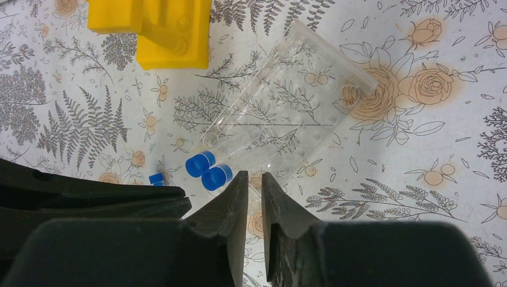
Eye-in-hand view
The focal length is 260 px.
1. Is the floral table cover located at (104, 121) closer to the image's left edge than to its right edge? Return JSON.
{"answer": "yes"}
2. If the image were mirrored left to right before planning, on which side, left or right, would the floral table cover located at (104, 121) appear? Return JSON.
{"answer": "right"}
